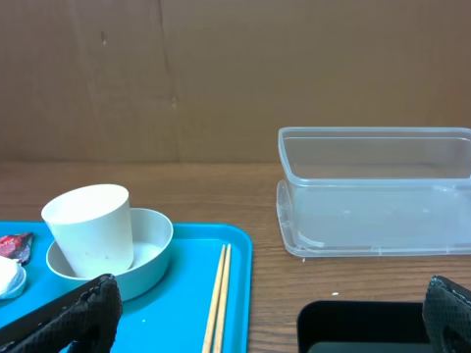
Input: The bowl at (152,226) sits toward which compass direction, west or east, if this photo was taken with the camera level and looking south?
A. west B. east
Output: B.
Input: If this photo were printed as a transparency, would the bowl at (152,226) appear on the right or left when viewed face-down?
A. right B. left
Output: A.
